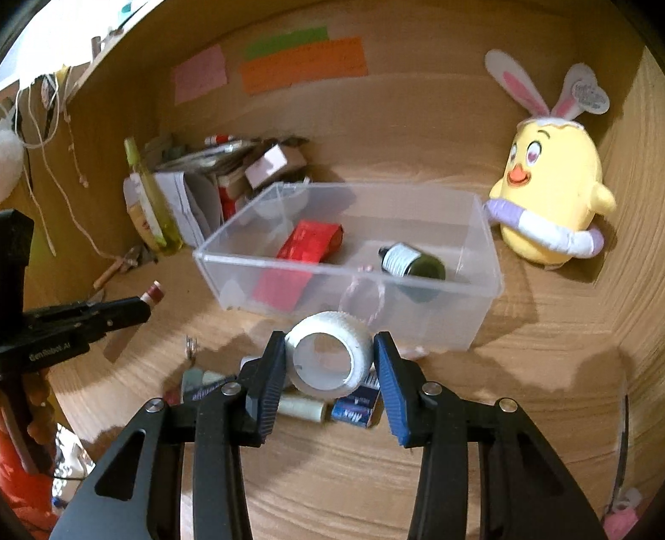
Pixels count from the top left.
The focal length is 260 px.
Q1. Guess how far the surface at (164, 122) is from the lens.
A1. 0.426m

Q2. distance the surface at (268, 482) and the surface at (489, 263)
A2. 0.225m

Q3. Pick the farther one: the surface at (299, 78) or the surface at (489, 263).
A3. the surface at (299, 78)

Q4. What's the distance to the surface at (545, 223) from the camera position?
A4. 0.185m

